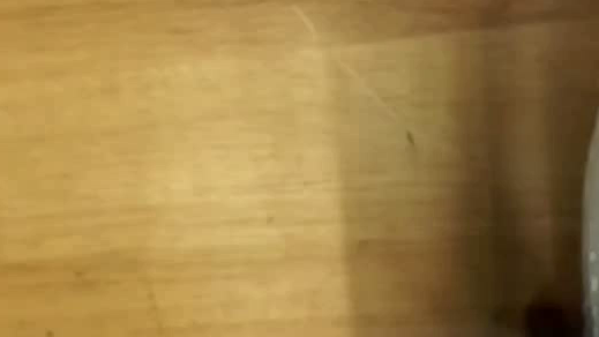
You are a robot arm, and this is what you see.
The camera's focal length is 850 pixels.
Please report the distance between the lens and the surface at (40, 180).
0.180m.

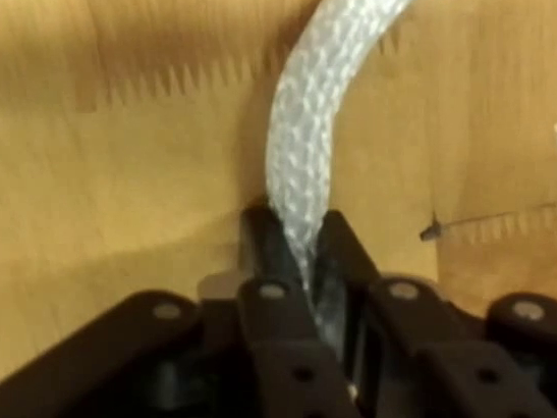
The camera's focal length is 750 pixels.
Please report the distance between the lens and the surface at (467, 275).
0.191m.

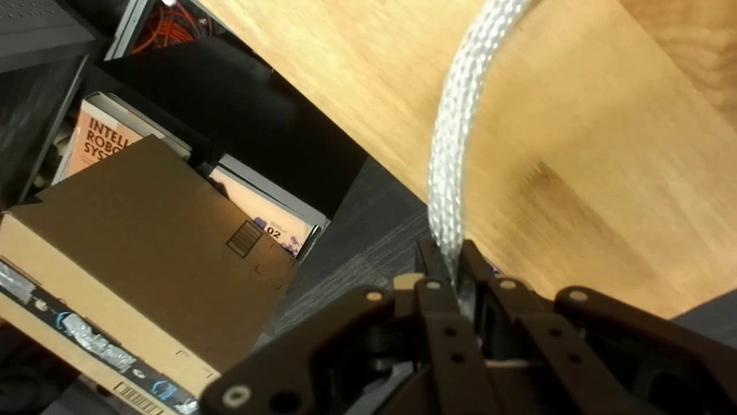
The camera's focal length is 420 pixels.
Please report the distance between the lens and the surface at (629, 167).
0.240m.

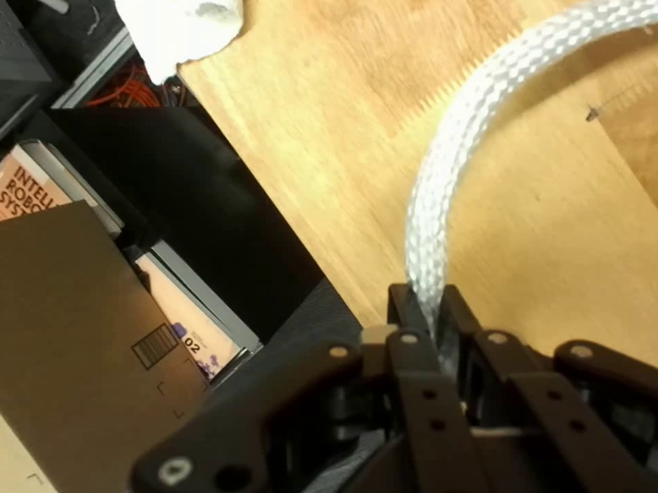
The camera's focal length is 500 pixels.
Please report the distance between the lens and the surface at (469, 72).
0.225m.

